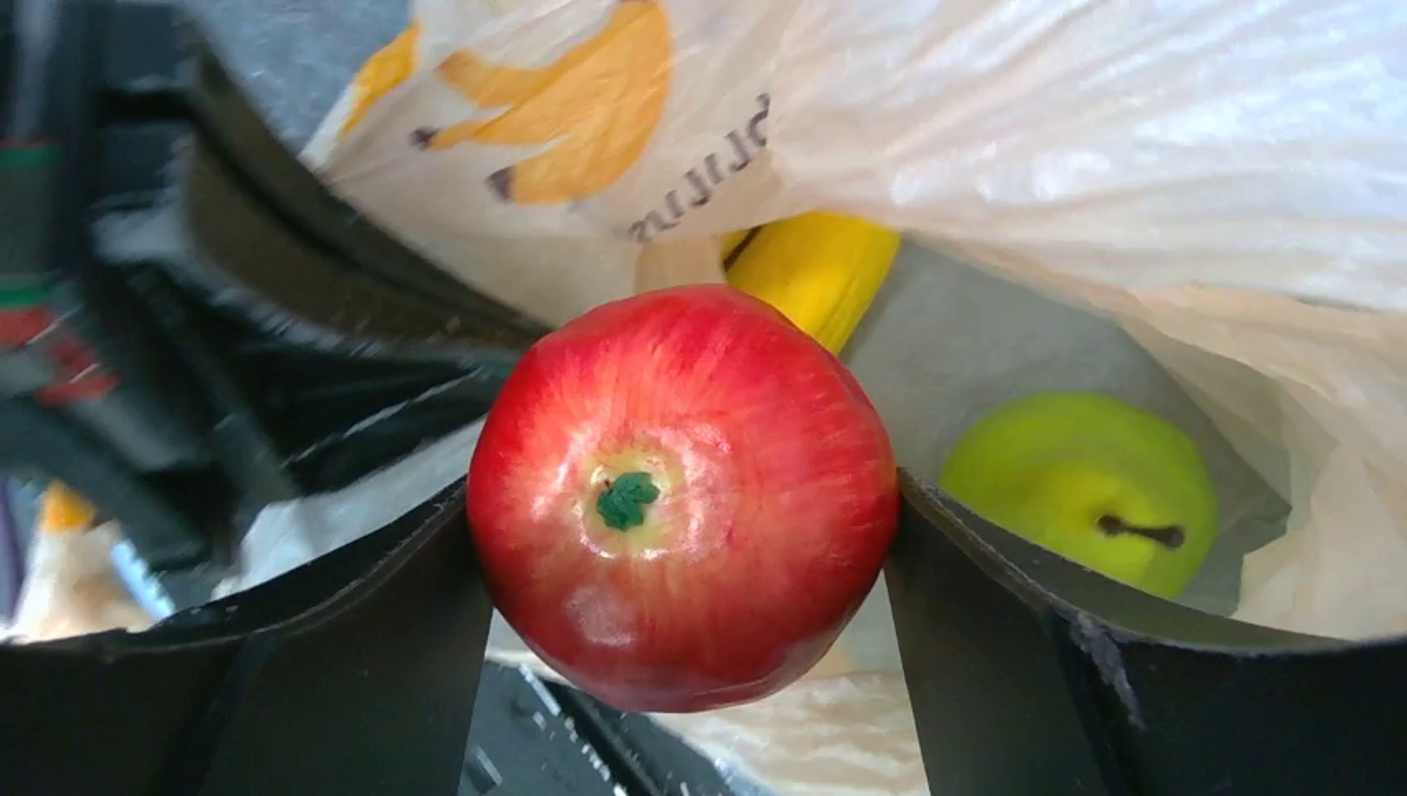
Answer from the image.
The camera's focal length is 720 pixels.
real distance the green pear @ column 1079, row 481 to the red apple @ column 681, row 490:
115 millimeters
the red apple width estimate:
66 millimeters
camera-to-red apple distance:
103 millimeters
